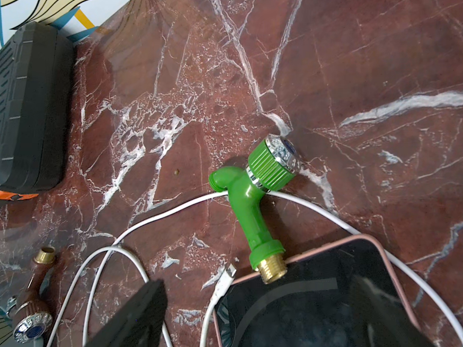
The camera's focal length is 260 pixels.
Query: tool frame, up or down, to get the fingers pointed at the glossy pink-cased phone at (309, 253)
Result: In gripper coordinates, pointing straight at the glossy pink-cased phone at (309, 253) requires the gripper to move down.
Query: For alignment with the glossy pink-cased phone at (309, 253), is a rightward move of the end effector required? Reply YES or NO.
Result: YES.
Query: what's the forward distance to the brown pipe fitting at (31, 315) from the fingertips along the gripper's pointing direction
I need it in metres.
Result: The brown pipe fitting at (31, 315): 0.138 metres.
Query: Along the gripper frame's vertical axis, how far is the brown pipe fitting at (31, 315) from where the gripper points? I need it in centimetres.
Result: In the gripper's frame, the vertical correction needed to align with the brown pipe fitting at (31, 315) is 23.8 centimetres down.
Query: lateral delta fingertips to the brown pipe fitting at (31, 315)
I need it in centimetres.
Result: 29.0 centimetres to the left to line up with the brown pipe fitting at (31, 315).
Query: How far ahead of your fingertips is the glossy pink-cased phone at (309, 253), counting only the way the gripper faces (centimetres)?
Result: 7.6 centimetres ahead.
